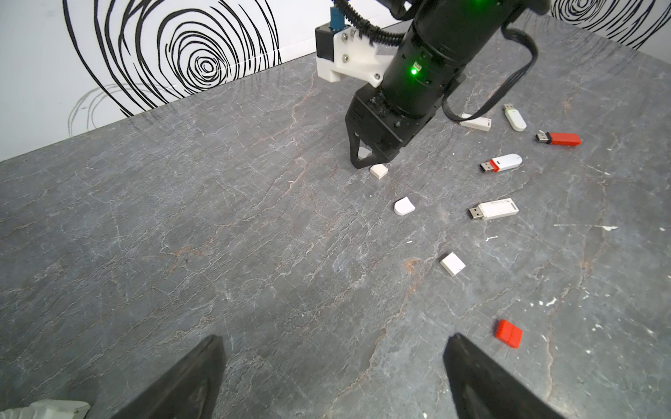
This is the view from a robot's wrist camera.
need to line up on the red collar, how much each way
In meters, please.
Right by 0.223 metres, up by 0.002 metres.
Is the gripper to the left of the square white cover at [453, 264] in the image?
Yes.
Could you tell me how far to the left or right the red cover at [509, 333] is from the fingers, in meters?
Right by 0.158 metres.
Estimate depth: the red cover at [509, 333]. In meters, please.
0.211 metres.
How close are the fingertips to the rounded white cover at [404, 205], distance-wise, in meters?
0.213 metres.
How far forward of the tool tip is the square white cover at [453, 264], along the tool axis, in meters?
0.132 metres.
How far does the arm still need to advance before the fingertips are even with the red collar, in meters?
0.240 metres.
